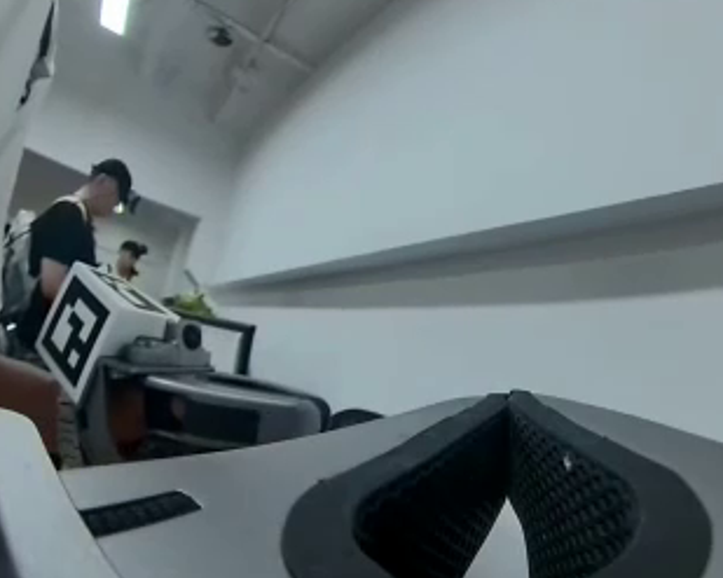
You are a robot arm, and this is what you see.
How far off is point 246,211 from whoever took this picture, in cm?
Around 288 cm.
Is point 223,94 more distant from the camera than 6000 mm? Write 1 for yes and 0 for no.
0
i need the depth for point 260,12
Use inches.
I'd estimate 81 in.
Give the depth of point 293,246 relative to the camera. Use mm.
Its depth is about 1834 mm.
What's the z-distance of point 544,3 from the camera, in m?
Approximately 0.78 m.
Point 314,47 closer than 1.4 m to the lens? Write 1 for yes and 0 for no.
0
